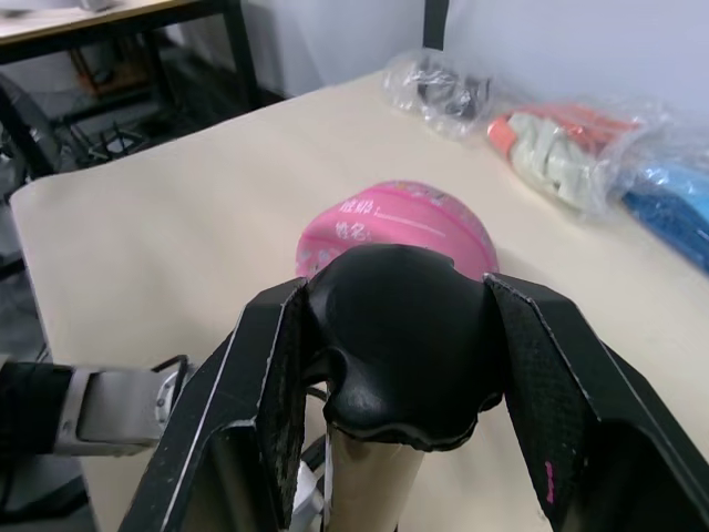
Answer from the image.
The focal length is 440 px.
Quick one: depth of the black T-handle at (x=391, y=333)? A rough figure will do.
About 3 inches.
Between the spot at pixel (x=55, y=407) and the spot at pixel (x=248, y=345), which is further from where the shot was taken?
The spot at pixel (x=55, y=407).
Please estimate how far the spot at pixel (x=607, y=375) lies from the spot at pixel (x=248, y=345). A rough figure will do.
About 2 inches.
